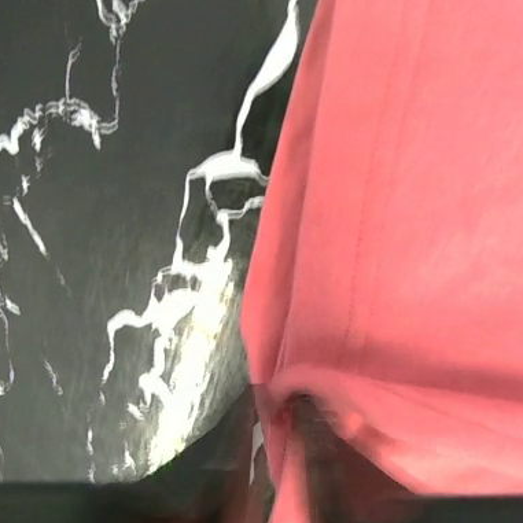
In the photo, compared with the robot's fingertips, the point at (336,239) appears higher.
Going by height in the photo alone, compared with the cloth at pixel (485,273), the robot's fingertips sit lower.
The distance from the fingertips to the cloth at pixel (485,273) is 2.7 inches.
